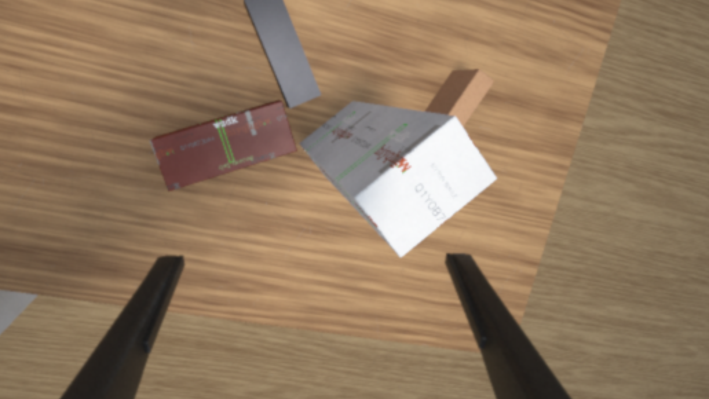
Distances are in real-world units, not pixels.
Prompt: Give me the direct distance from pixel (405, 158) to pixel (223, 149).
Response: 0.208 m

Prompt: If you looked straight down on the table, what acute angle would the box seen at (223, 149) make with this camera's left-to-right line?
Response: 15 degrees

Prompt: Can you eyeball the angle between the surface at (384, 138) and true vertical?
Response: 0 degrees

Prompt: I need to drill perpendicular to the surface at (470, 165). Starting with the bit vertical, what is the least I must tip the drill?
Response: 0 degrees

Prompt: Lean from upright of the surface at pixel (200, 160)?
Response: 90 degrees

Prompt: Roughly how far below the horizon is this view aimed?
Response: 69 degrees

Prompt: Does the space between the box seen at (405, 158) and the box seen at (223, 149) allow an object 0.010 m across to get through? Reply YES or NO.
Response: NO

